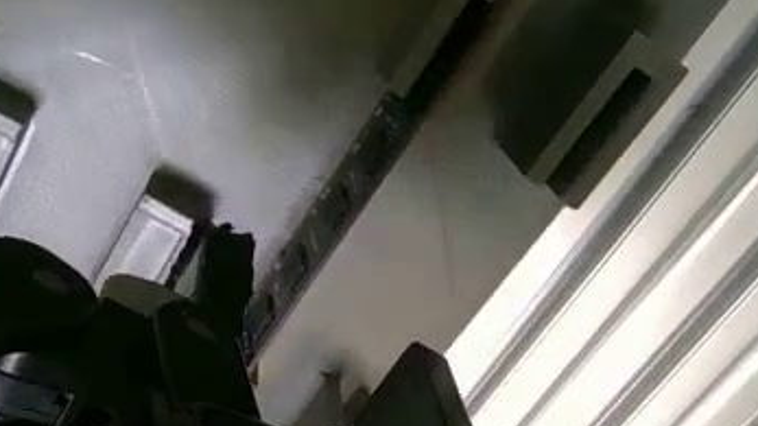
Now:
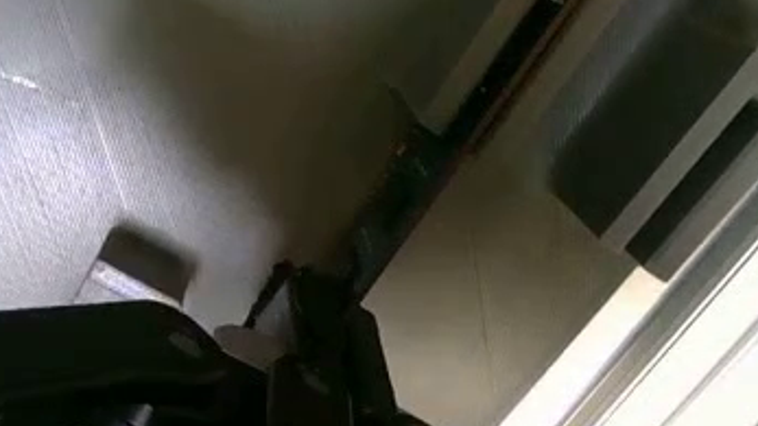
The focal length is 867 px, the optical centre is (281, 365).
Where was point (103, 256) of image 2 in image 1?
[148, 191]
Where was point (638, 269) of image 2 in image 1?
[562, 202]
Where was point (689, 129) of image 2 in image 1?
[588, 93]
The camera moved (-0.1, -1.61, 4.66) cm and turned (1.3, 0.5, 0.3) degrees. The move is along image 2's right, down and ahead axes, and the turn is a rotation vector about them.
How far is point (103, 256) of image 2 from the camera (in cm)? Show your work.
In image 1: (148, 191)
Lens distortion: small
Without the rotation = (148, 191) rotated by (-1.3, -0.5, -0.3) degrees = (140, 212)
Shift in y = 212 - 256 = -44 px
Pixels from centre = 212 - 365 = -153 px
Depth = (focal length * move down - pixels from centre * move ahead) / shift = (867 * (-1.61) - (-153) * 4.66) / (-44) = (-1395.87 - (-712.98)) / (-44) = -682.89 / (-44) = 15.5 cm
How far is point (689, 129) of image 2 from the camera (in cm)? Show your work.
In image 1: (588, 93)
Lens distortion: small
Without the rotation = (588, 93) rotated by (-1.3, -0.5, -0.3) degrees = (576, 114)
Shift in x = 576 - 689 = -113 px
Pixels from centre = 576 - 281 = 295 px
Depth = (focal length * move right - pixels from centre * move ahead) / shift = (867 * (-0.1) - 295 * 4.66) / (-113) = (-86.7 - 1374.7) / (-113) = -1461.4 / (-113) = 12.9 cm
